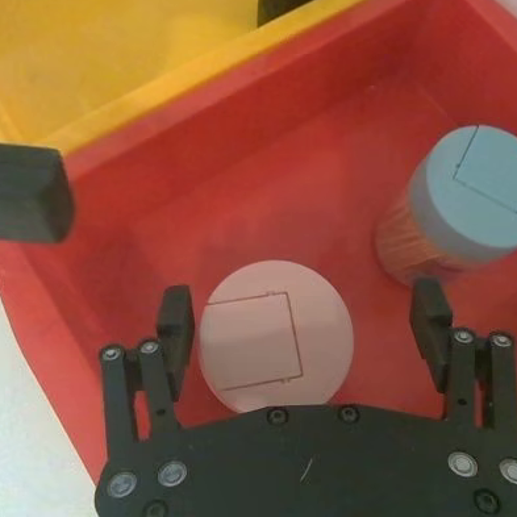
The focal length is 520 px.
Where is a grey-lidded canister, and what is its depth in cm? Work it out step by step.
Position in the image: (476, 195)
Edges: (431, 151), (487, 262)
Size in pixels = sqrt((487 - 431)**2 + (262 - 151)**2) = 124 px
Physical size ~ 4.6 cm
Distance = focal length * physical size / size in pixels = 520 * 4.6 / 124 = 19.3 cm
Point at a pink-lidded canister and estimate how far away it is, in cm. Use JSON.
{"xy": [276, 340], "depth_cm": 16.1}
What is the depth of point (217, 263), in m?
0.251
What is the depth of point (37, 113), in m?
0.272
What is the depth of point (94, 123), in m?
0.197
